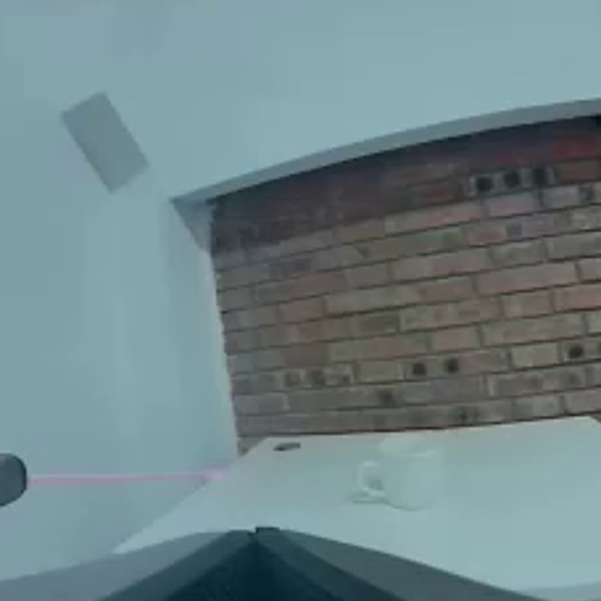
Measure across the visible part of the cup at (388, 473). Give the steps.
True span ≈ 12.5 cm
Edges: (357, 473), (441, 473)
Span in the image = 441 − 357 = 84 px
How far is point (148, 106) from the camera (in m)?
0.98
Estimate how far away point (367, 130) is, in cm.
78.9
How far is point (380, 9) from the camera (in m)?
0.74
